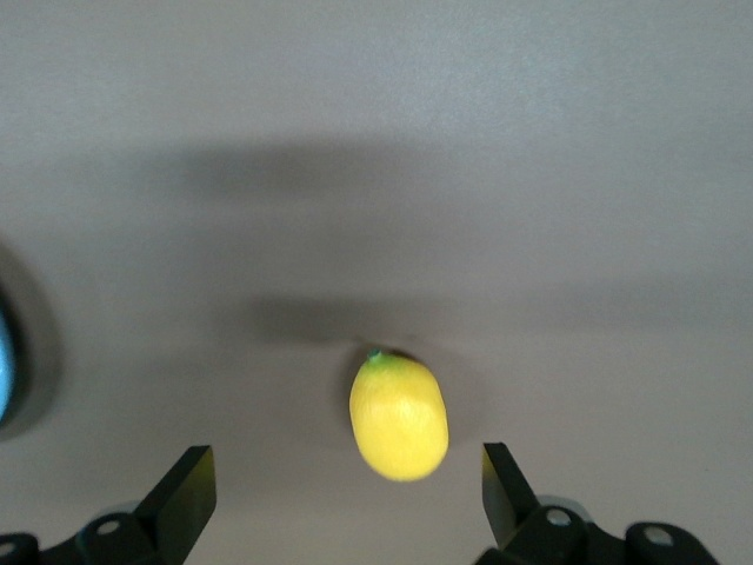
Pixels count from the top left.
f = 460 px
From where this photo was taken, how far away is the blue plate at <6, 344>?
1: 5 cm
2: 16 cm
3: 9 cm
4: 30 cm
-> 4
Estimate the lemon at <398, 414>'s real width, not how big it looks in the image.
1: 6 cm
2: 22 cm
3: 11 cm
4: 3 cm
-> 1
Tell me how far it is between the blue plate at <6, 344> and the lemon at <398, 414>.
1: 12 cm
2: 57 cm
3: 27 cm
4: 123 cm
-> 3
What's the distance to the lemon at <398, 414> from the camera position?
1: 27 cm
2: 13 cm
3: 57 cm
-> 1
